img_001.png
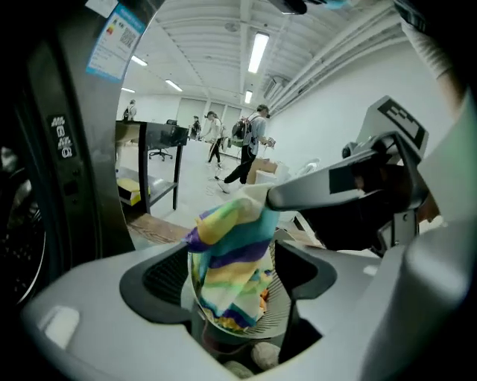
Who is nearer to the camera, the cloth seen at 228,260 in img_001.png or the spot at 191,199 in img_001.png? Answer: The cloth seen at 228,260 in img_001.png, it seems.
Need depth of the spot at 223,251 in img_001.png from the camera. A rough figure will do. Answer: It's about 9 centimetres away.
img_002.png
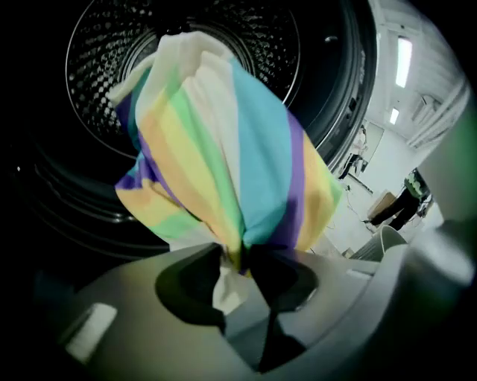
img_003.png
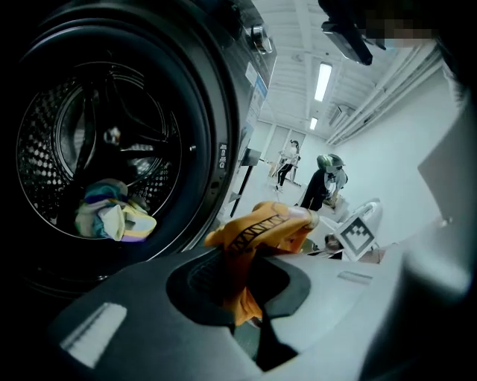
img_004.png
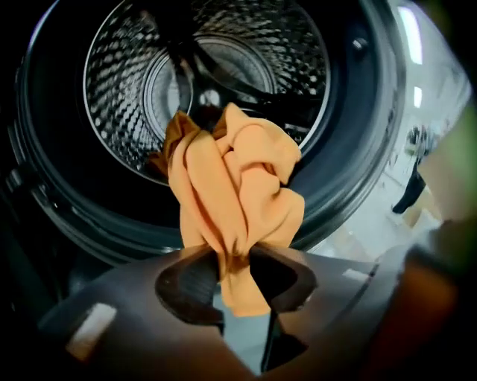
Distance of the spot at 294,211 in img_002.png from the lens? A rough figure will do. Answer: It's roughly 8 centimetres from the lens.
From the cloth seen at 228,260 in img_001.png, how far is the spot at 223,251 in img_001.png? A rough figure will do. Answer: Around 1 centimetre.
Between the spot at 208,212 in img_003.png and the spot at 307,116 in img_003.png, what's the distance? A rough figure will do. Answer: They're about 464 centimetres apart.
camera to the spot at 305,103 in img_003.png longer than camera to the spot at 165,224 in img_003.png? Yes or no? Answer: Yes.
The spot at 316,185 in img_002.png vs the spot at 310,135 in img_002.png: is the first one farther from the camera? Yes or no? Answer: No.
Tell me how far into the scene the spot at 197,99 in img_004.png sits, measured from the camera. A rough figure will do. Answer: The camera is 36 centimetres from the spot at 197,99 in img_004.png.
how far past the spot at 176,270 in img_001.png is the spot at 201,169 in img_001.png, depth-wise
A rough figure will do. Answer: Something like 252 centimetres.
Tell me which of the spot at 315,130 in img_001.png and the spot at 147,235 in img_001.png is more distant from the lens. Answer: The spot at 315,130 in img_001.png is more distant.
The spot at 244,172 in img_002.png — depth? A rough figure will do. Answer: Somewhere near 8 centimetres.
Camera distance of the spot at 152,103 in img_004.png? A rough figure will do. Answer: Its depth is about 30 centimetres.
